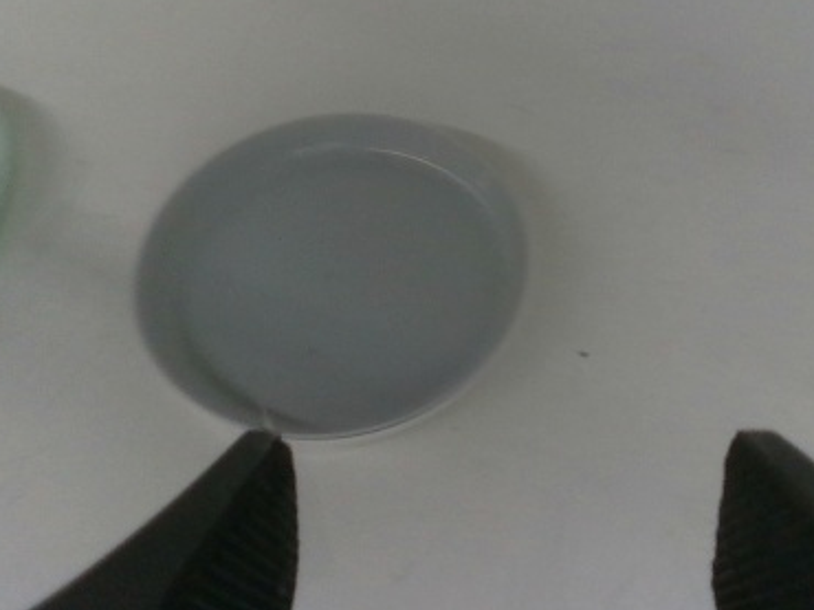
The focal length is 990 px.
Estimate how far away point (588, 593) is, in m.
0.381
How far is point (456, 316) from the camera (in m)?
0.457
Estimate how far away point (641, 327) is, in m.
0.451
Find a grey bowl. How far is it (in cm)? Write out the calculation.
Pixel: (333, 260)
Edges: (139, 276), (522, 276)
Apparent size = 522 - 139 = 383 px
True size ≈ 18.1 cm
Depth = focal length × true size / apparent size = 990 × 18.1 / 383 = 46.8 cm
